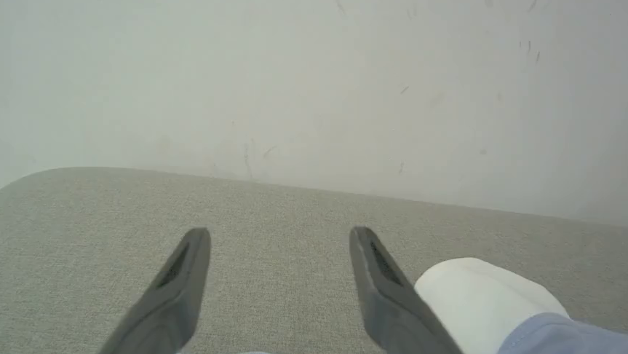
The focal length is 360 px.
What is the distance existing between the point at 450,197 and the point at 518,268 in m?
0.30

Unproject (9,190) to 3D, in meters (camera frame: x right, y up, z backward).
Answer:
(-0.375, -0.016, -0.416)

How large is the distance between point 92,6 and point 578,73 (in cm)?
73.7

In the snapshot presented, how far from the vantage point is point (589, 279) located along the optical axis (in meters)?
0.36

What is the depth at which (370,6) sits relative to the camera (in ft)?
1.71

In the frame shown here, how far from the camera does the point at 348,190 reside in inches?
25.66

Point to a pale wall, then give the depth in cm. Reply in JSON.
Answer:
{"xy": [295, 42], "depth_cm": 54.4}

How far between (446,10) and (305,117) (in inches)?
9.99

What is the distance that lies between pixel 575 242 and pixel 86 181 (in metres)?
0.61

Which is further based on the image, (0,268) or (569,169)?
(569,169)

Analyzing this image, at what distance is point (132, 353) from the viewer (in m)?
0.06

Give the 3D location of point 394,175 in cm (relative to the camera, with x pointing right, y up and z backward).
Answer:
(13.7, 0.2, -63.9)

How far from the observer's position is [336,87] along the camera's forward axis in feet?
1.88

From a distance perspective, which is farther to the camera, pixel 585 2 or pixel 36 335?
pixel 585 2

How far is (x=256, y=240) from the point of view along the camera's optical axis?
350mm

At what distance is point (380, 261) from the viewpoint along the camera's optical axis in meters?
0.09

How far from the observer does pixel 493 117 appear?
23.29 inches

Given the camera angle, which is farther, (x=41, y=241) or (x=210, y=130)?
(x=210, y=130)
